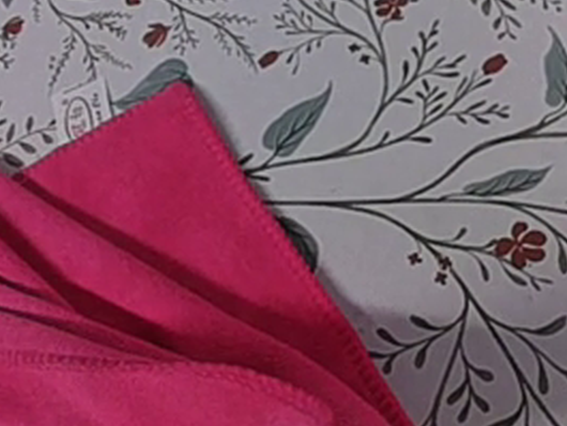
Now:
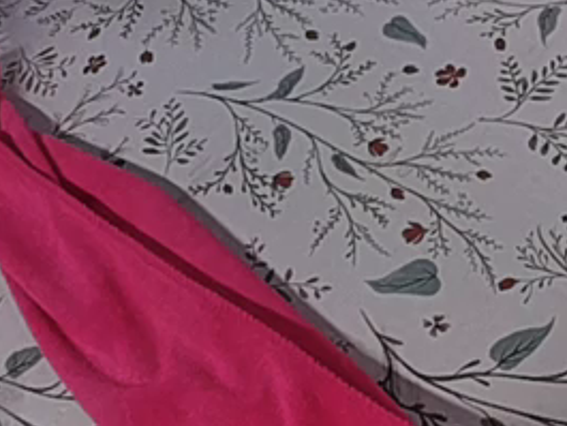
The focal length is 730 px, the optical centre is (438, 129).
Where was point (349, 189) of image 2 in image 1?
[82, 12]
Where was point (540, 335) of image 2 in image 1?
[318, 105]
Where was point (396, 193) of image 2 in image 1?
[132, 0]
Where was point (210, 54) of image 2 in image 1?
out of view
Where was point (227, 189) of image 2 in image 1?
out of view
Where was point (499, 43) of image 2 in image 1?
out of view
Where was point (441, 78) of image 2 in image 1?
out of view
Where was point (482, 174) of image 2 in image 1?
out of view
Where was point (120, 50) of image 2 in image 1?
out of view
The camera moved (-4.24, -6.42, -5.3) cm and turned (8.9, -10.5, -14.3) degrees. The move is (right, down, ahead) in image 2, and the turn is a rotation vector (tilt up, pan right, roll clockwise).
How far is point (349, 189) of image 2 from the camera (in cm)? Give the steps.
Same point in image 1: (82, 12)
Lens distortion: too large to triangulate
Depth by eye ≈ 36.9 cm
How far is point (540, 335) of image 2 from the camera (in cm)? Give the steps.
Same point in image 1: (318, 105)
Lens distortion: too large to triangulate
Depth by eye ≈ 31.4 cm
